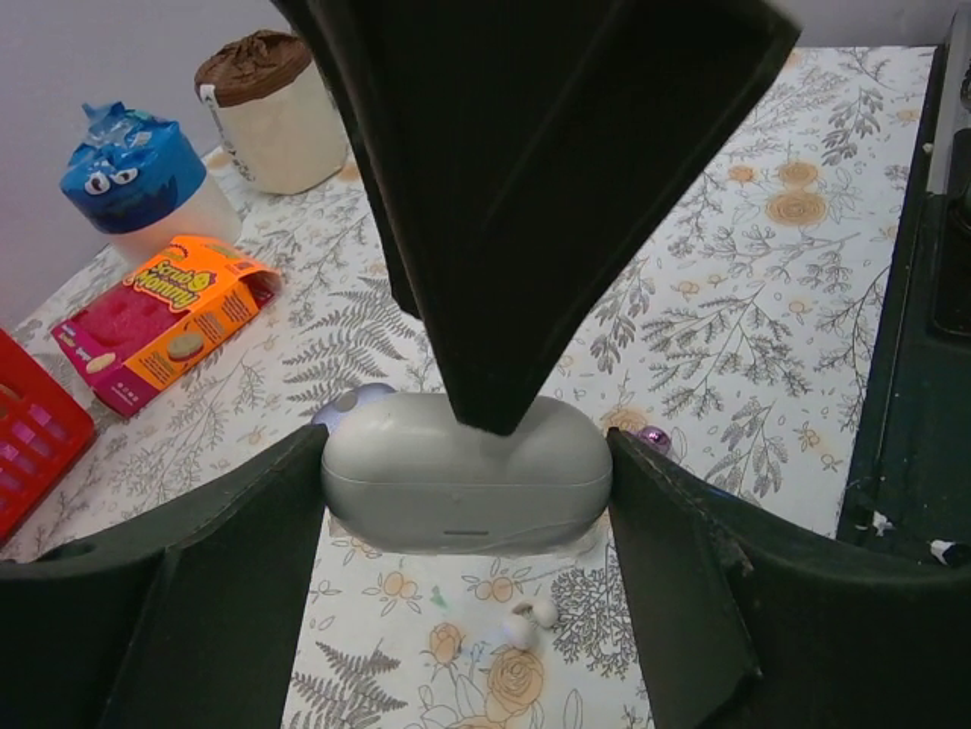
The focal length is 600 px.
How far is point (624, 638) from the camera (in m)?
0.28
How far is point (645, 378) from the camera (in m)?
0.37
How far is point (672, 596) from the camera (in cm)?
9.9
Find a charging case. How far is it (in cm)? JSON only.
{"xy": [419, 482], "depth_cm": 12.6}
